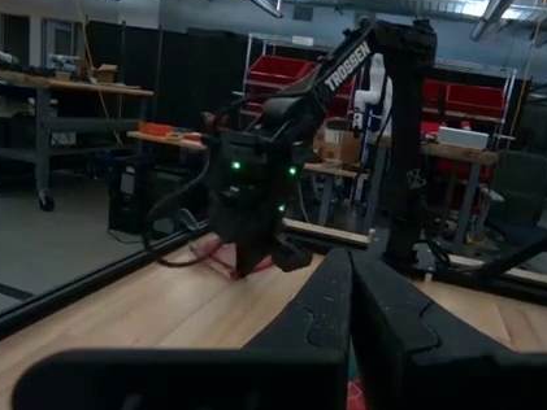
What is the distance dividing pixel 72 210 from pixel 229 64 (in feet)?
7.398

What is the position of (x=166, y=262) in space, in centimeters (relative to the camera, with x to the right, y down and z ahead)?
(-16.0, 8.8, 66.3)

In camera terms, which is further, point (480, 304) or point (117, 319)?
point (480, 304)

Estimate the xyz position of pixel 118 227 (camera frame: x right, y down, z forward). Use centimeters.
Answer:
(-119.8, 17.7, 343.0)

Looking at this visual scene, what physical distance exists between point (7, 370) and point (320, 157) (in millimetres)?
3060

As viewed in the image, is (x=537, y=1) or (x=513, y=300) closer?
(x=513, y=300)

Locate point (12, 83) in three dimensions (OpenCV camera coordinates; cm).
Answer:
(-218.8, -102.7, 374.3)

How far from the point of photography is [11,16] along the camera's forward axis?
515.9 centimetres

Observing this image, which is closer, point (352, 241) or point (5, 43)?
point (352, 241)

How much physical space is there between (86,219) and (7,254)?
2.710ft

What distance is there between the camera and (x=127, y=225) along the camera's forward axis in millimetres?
3391

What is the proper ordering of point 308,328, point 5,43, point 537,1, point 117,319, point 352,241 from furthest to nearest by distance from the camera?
point 5,43 > point 537,1 > point 352,241 > point 117,319 > point 308,328

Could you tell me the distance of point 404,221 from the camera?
28.70 inches

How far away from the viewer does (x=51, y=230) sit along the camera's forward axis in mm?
3263

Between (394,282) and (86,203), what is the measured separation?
427.9 centimetres

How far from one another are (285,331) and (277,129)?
0.491 meters

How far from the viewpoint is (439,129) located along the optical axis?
2.632 m

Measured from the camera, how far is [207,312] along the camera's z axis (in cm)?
53.2

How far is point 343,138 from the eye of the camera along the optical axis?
3176 millimetres

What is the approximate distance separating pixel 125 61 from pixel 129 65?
6.0 cm

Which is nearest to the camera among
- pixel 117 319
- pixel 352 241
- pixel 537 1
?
pixel 117 319

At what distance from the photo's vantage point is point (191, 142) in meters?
3.382

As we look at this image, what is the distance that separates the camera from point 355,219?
334.0cm
